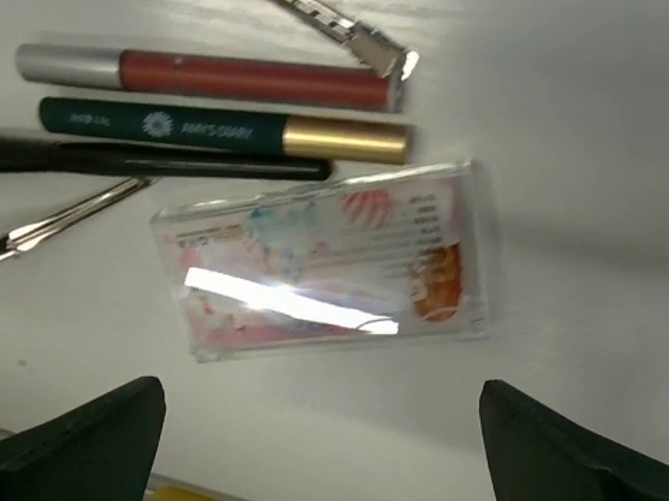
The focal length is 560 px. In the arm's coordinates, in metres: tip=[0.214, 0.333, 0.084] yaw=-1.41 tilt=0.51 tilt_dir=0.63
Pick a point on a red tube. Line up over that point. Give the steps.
Red tube: at (148, 72)
Spot straight below the gripper: (368, 305)
Offset right in the picture ≈ -0.074 m
Offset up in the picture ≈ 0.078 m
Picture right, in the arm's axes = (cos(yaw), sin(yaw)) = (cos(-1.41), sin(-1.41)) = (0.160, -0.987)
Picture up, in the arm's axes = (-sin(yaw), cos(yaw)) = (0.987, 0.160)
Move = offset right × picture right + offset up × picture up = -0.074 × (0.160, -0.987) + 0.078 × (0.987, 0.160) = (0.065, 0.086) m
Target = tip + move = (0.214, 0.333) + (0.065, 0.086) = (0.279, 0.419) m
Distance to move = √(0.065² + 0.086²) = 0.108 m
Lined up already (within 0.02 m)? 0.108 ≥ 0.02, so no
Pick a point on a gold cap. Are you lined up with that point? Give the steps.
Gold cap: at (321, 139)
Spot straight below the gripper: (368, 305)
Offset right in the picture ≈ -0.016 m
Offset up in the picture ≈ 0.058 m
Picture right, in the arm's axes = (cos(yaw), sin(yaw)) = (cos(-1.41), sin(-1.41)) = (0.160, -0.987)
Picture up, in the arm's axes = (-sin(yaw), cos(yaw)) = (0.987, 0.160)
Move = offset right × picture right + offset up × picture up = -0.016 × (0.160, -0.987) + 0.058 × (0.987, 0.160) = (0.055, 0.025) m
Target = tip + move = (0.214, 0.333) + (0.055, 0.025) = (0.269, 0.358) m
Distance to move = √(0.055² + 0.025²) = 0.060 m
Lined up (within 0.02 m)? 0.060 ≥ 0.02, so no
